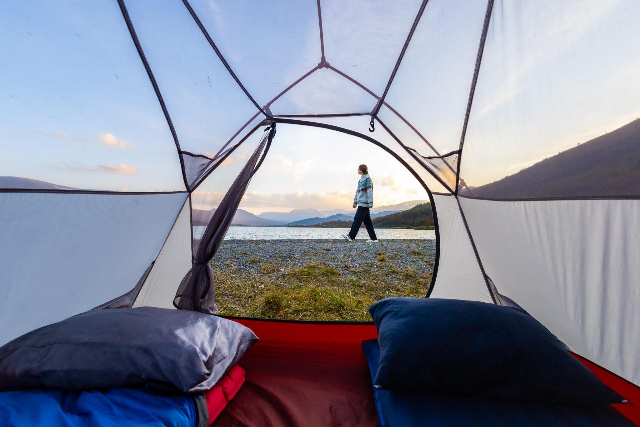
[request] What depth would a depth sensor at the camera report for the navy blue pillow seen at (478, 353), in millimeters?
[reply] 538
